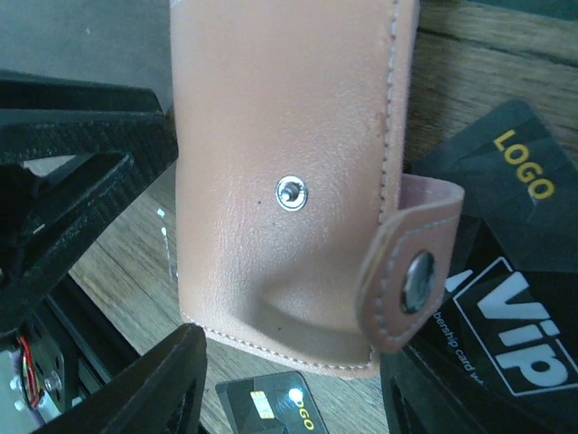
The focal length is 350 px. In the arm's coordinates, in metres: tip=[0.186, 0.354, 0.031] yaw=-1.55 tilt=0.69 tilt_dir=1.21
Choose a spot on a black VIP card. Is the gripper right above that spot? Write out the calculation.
Black VIP card: pixel (269, 404)
Where the gripper would land: (294, 343)
Error right in the image: about -0.025 m
Error up in the image: about -0.043 m
Image right, in the arm's axes = (cos(yaw), sin(yaw)) = (cos(-1.55), sin(-1.55)) = (0.021, -1.000)
Image up, in the arm's axes = (-sin(yaw), cos(yaw)) = (1.000, 0.021)
Move = error right * image right + error up * image up = -0.025 * (0.021, -1.000) + (-0.043) * (1.000, 0.021) = (-0.044, 0.024) m
Target = tip + move = (0.186, 0.354) + (-0.044, 0.024) = (0.142, 0.378) m
Distance to move = sqrt((-0.044)^2 + 0.024^2) = 0.050 m
Lined up (within 0.02 m)? 0.050 >= 0.02, so no
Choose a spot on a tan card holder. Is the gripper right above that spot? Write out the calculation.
Tan card holder: pixel (313, 248)
Where the gripper would land: (294, 343)
Error right in the image: about 0.006 m
Error up in the image: about 0.028 m
Image right, in the arm's axes = (cos(yaw), sin(yaw)) = (cos(-1.55), sin(-1.55)) = (0.021, -1.000)
Image up, in the arm's axes = (-sin(yaw), cos(yaw)) = (1.000, 0.021)
Move = error right * image right + error up * image up = 0.006 * (0.021, -1.000) + 0.028 * (1.000, 0.021) = (0.028, -0.005) m
Target = tip + move = (0.186, 0.354) + (0.028, -0.005) = (0.214, 0.349) m
Distance to move = sqrt(0.028^2 + (-0.005)^2) = 0.028 m
Lined up (within 0.02 m)? 0.028 >= 0.02, so no
